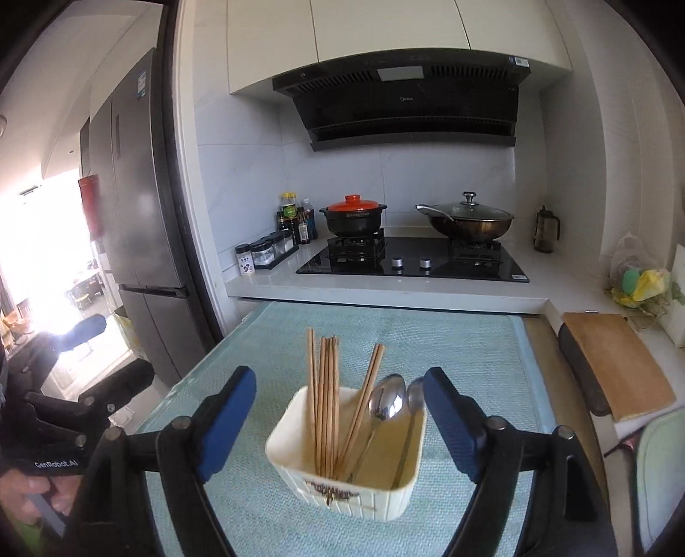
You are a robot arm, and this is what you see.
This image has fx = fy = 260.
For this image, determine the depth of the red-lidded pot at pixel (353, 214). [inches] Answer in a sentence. The z-distance from the camera to the red-lidded pot at pixel (353, 214) is 34.2 inches.
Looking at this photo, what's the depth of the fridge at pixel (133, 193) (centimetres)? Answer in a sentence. Seen from the camera, the fridge at pixel (133, 193) lies at a depth of 79.2 centimetres.
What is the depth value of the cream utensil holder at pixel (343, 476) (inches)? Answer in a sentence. From the viewpoint of this photo, the cream utensil holder at pixel (343, 476) is 11.0 inches away.
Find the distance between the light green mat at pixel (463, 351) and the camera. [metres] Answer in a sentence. From the viewpoint of this photo, the light green mat at pixel (463, 351) is 0.518 metres away.
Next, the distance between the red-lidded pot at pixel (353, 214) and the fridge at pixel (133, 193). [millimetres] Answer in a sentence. The distance of the red-lidded pot at pixel (353, 214) from the fridge at pixel (133, 193) is about 930 millimetres.
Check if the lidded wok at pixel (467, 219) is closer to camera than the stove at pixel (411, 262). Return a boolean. true
